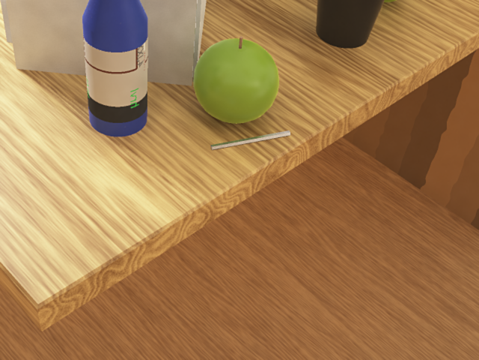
The range from the camera to the point at (192, 18) is 58.6 centimetres.
The depth of the point at (67, 216) is 51.0 centimetres.
The point at (201, 66) appears at a camera distance of 57.0 centimetres.
The camera's distance to the point at (258, 62) comes out to 56.3 centimetres.
In camera coordinates, the point at (87, 16) has a depth of 51.1 centimetres.
From the viewpoint of this photo, the point at (454, 15) is 77.2 centimetres away.
